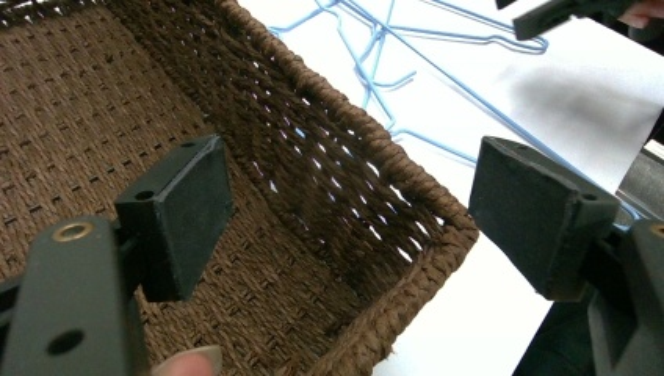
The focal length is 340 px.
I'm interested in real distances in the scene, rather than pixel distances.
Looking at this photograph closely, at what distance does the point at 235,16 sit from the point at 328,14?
25.6 cm

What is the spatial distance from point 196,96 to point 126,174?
78 millimetres

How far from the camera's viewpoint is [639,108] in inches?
14.81

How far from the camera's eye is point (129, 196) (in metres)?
0.073

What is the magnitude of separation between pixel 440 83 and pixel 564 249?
0.300 meters

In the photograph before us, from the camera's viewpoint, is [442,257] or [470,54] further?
[470,54]

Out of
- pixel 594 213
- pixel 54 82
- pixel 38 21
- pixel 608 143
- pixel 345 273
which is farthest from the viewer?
pixel 608 143

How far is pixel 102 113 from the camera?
0.808ft

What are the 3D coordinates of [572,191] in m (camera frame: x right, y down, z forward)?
(0.052, 0.001, 0.072)

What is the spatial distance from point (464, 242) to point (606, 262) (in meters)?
0.038

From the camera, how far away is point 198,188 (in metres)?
0.089

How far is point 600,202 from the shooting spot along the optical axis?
0.070 m

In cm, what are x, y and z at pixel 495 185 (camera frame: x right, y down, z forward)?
(4.8, 0.0, 9.7)

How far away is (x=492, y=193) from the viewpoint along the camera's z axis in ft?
0.323

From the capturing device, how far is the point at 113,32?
292mm

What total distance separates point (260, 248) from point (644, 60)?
53.8cm

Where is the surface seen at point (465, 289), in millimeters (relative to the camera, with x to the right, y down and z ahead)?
(91, 68, 226)

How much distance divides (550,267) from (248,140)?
180 millimetres

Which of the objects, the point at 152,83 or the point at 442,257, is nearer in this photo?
the point at 442,257

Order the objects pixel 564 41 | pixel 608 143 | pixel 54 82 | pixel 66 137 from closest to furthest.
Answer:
pixel 66 137
pixel 54 82
pixel 608 143
pixel 564 41

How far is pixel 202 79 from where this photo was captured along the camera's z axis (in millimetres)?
227

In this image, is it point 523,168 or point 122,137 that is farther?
point 122,137

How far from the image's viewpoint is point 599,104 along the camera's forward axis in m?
0.370
